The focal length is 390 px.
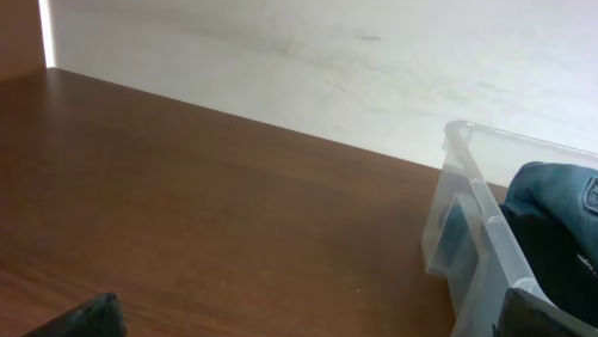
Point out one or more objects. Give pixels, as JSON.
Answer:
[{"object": "container", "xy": [470, 245]}]

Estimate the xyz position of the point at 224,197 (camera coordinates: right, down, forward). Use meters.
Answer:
(-0.083, 0.033, 0.443)

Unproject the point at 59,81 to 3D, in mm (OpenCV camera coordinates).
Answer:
(-395, -143, 653)

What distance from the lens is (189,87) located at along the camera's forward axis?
665 millimetres

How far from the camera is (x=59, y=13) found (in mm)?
664

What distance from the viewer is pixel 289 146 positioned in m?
0.591

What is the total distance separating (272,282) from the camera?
0.341 metres

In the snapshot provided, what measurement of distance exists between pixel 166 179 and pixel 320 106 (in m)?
0.277

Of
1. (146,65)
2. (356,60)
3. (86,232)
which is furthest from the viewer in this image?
(146,65)

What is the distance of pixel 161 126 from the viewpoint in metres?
0.576

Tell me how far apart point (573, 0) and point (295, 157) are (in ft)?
1.380

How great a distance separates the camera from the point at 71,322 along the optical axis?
0.078 m

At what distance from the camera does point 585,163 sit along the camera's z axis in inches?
15.00

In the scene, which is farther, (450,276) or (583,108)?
(583,108)

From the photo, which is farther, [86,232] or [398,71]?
[398,71]

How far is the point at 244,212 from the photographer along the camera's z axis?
42.6cm

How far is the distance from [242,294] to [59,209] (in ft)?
0.660

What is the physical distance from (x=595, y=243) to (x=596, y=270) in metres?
0.021
